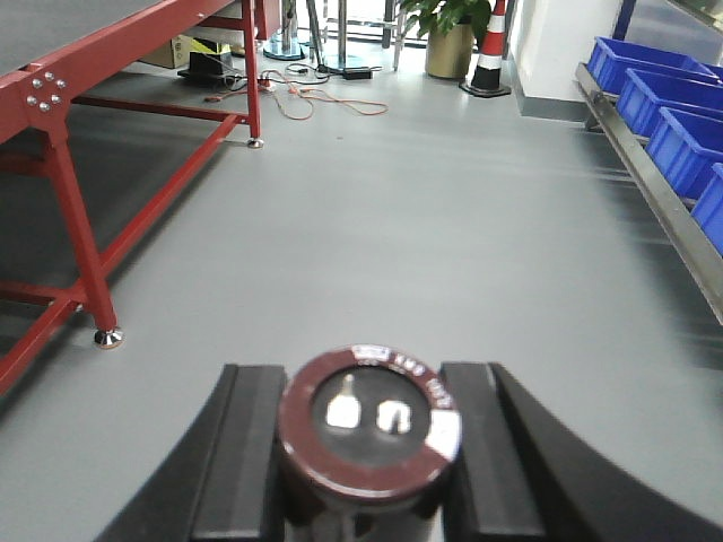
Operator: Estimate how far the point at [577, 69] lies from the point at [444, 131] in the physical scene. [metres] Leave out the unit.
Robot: 0.68
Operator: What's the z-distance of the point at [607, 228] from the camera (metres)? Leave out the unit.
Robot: 2.16
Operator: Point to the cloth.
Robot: cloth not visible
